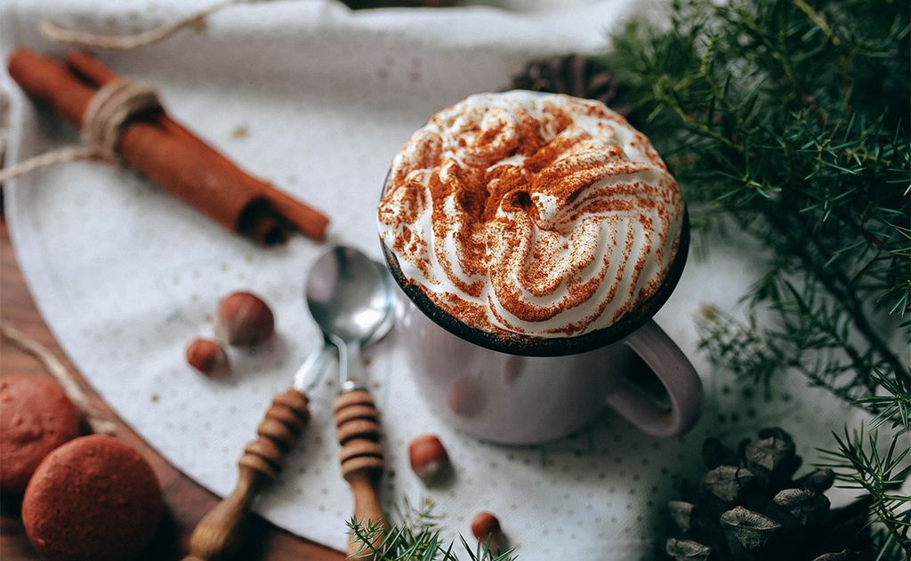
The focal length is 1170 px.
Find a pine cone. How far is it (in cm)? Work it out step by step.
Pixel: (572, 79)
Edge pixels: (516, 75), (629, 105)
Size in pixels = √((629 − 516)² + (105 − 75)²) = 117 px
Actual size ≈ 3.6 cm
Distance from the camera = focal length × actual size / size in pixels = 1170 × 3.6 / 117 = 36.0 cm
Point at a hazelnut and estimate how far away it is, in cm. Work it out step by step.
Pixel: (244, 320)
Edge pixels: (215, 318), (274, 322)
Size in pixels = √((274 − 215)² + (322 − 318)²) = 59 px
Actual size ≈ 1.7 cm
Distance from the camera = focal length × actual size / size in pixels = 1170 × 1.7 / 59 = 33.7 cm
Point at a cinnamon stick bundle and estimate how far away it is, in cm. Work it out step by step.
Pixel: (169, 152)
Edge pixels: (13, 53), (323, 236)
Size in pixels = √((323 − 13)² + (236 − 53)²) = 360 px
Actual size ≈ 11.4 cm
Distance from the camera = focal length × actual size / size in pixels = 1170 × 11.4 / 360 = 37.0 cm
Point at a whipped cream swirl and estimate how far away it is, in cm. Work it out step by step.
Pixel: (531, 214)
Edge pixels: (383, 197), (679, 233)
Size in pixels = √((679 − 383)² + (233 − 197)²) = 298 px
Actual size ≈ 7.2 cm
Distance from the camera = focal length × actual size / size in pixels = 1170 × 7.2 / 298 = 28.3 cm
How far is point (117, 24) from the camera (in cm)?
39.1
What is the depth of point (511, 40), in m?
0.379
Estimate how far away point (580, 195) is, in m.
0.281
